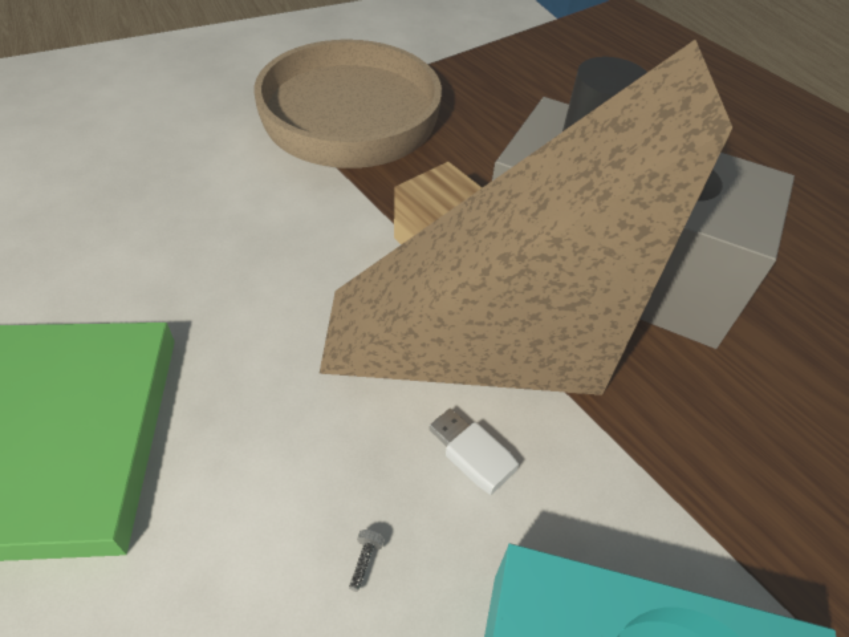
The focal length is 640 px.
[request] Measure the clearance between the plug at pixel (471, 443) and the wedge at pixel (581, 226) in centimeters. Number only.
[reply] 1.5
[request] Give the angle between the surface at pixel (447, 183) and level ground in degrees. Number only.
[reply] 0
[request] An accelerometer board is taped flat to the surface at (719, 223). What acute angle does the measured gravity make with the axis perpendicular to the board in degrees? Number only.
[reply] 0
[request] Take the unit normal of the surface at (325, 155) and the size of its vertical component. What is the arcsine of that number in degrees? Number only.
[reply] 9
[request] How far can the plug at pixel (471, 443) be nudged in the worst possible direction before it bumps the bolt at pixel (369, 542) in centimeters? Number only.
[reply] 4.1
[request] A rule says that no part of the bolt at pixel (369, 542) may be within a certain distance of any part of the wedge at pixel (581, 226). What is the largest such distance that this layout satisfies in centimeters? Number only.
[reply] 6.8
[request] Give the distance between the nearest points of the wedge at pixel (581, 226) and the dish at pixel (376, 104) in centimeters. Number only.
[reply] 9.1
